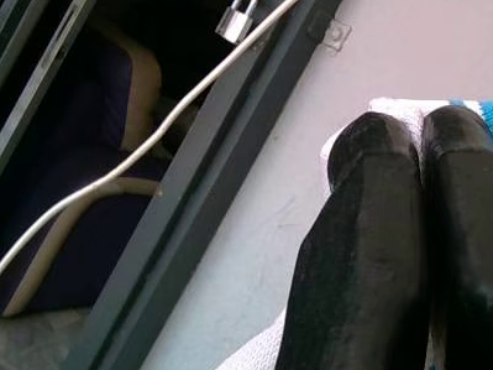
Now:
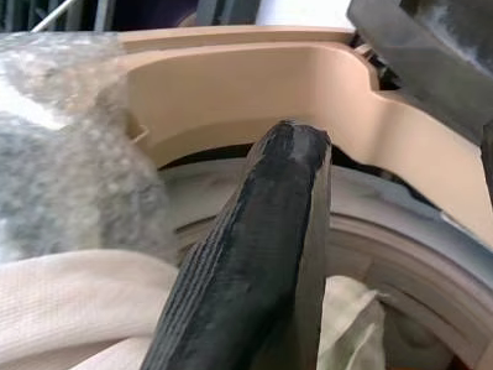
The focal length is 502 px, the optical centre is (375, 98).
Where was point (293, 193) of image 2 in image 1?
on the gripper
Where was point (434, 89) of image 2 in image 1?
out of view
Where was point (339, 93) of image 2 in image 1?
out of view
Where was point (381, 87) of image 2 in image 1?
out of view
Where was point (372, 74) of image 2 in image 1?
out of view
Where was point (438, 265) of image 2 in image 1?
out of view
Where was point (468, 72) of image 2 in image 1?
out of view
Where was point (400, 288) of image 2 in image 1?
out of view
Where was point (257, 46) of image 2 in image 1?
out of view
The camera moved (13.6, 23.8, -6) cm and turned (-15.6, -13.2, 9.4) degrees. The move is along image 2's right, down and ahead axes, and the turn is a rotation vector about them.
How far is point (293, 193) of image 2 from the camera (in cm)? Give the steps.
Same point in image 1: it moves with the camera, so can't triangulate
Estimated depth ≈ 6.8 cm
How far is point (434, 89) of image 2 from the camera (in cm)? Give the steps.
Same point in image 1: out of view, so can't triangulate
Estimated depth ≈ 41.5 cm
